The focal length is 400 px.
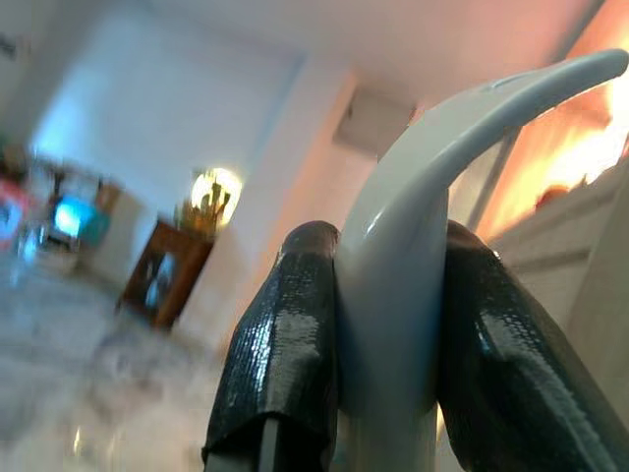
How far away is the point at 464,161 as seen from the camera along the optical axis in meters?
0.061

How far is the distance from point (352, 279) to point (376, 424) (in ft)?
0.095

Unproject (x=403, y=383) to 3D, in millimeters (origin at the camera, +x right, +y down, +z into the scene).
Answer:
(16, 27, 71)

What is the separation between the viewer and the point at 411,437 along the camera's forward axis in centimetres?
7.5

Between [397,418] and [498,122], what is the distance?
0.054 metres

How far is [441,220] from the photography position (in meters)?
0.065

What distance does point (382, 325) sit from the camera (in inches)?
2.68

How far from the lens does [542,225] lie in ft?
2.964

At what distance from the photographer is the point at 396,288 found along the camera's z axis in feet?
0.217

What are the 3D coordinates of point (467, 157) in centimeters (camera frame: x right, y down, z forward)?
(2.3, -1.1, 6.1)

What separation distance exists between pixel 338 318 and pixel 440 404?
24 millimetres

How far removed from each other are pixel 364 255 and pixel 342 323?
13mm

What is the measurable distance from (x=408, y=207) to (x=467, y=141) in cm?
1.3

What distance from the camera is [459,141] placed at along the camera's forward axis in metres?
0.061

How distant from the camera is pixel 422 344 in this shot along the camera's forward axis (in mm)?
70

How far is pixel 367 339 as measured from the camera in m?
0.069

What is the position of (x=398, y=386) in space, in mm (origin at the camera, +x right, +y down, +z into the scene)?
(15, 28, 71)
